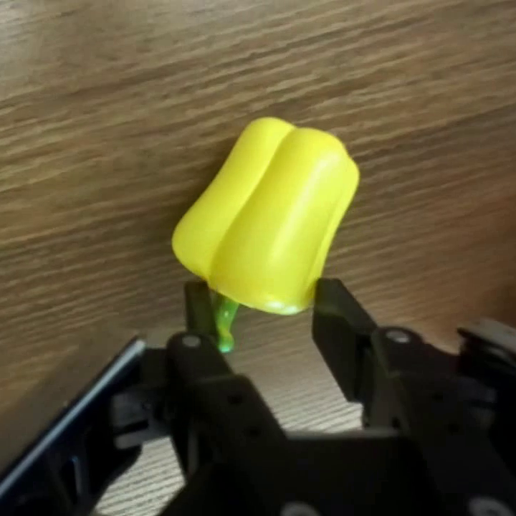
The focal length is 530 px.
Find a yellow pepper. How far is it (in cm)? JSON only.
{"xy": [254, 235], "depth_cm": 16.1}
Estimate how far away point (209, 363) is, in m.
0.114
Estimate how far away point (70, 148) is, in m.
0.186
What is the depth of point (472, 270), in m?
0.223
